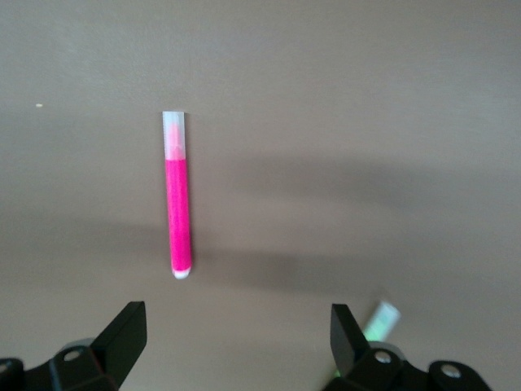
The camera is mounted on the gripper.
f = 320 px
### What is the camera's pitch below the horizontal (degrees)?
76 degrees

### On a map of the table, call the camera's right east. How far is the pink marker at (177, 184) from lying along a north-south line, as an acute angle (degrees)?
4 degrees

